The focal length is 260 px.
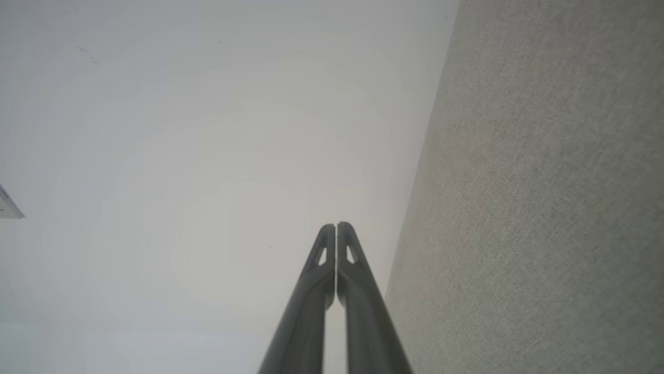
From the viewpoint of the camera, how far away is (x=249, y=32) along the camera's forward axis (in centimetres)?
45.9

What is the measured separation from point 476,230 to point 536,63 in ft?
0.47

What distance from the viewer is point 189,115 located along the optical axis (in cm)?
50.5

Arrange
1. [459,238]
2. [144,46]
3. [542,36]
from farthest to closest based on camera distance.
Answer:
1. [144,46]
2. [459,238]
3. [542,36]

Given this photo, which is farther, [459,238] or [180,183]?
[180,183]

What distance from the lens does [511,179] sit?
0.630ft

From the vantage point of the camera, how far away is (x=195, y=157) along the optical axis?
0.54 m

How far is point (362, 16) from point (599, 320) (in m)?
0.51

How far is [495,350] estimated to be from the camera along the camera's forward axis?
0.671 feet

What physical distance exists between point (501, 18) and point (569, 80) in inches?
4.23

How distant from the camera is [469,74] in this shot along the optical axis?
10.53 inches

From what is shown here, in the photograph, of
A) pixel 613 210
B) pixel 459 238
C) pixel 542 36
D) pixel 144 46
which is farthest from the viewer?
pixel 144 46

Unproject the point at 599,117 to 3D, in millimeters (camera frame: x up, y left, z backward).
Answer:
(36, -140, -126)

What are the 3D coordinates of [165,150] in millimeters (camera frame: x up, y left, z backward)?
(73, 346, -529)

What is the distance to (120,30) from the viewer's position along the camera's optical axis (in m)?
0.43

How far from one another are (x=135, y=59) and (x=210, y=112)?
157 millimetres

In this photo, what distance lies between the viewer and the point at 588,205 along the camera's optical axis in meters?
0.13

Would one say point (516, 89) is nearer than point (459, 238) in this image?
Yes

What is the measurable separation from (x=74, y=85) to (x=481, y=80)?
2.232 feet

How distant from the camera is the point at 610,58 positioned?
119 millimetres

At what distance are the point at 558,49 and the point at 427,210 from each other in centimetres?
24.9

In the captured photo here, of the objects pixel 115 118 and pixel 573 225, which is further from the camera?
pixel 115 118

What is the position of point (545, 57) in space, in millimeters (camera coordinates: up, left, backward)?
(84, -142, -162)
